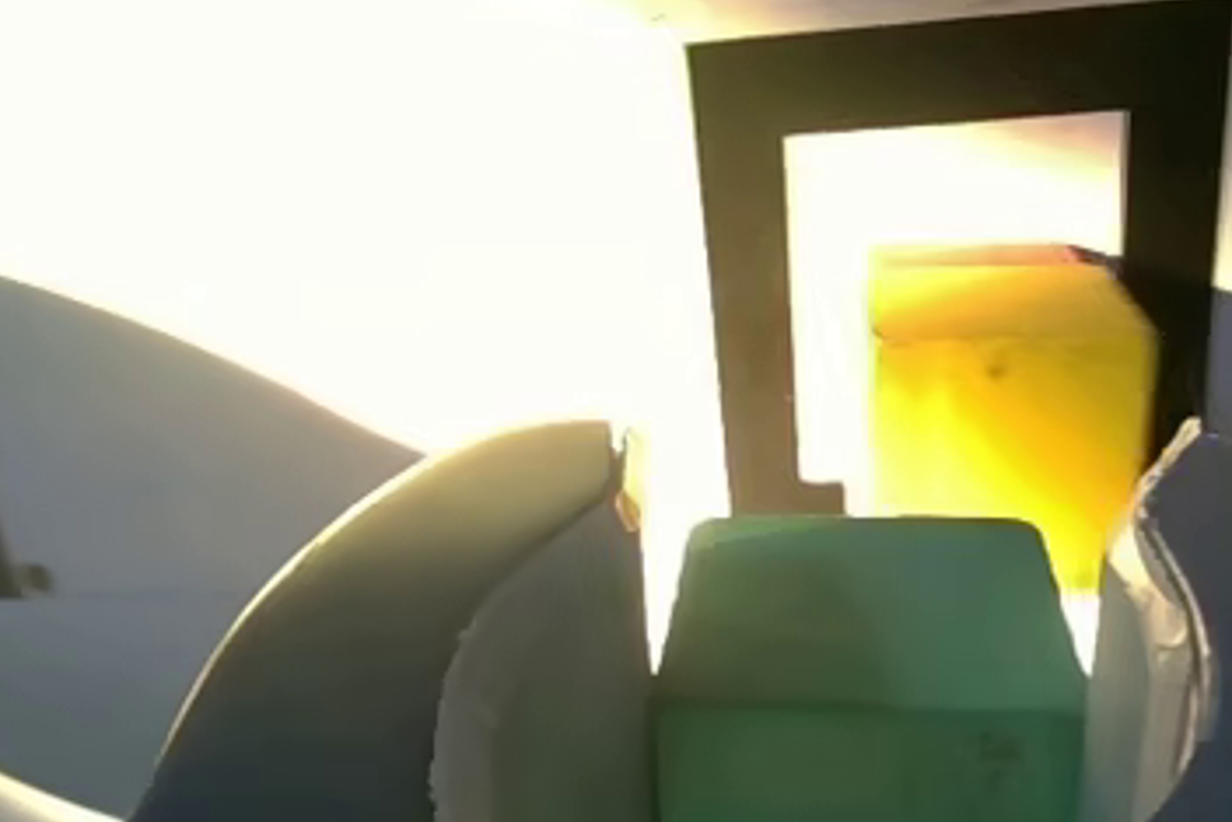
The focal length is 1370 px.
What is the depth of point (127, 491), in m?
0.308
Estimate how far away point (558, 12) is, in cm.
25.1
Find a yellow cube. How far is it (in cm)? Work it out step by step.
Position in the image: (1009, 386)
Endpoints: (862, 417), (1153, 417)
Apparent size = 1153 - 862 = 291 px
Physical size ≈ 4.0 cm
Distance from the camera = focal length * physical size / apparent size = 1370 * 4.0 / 291 = 18.8 cm
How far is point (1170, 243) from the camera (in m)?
0.256
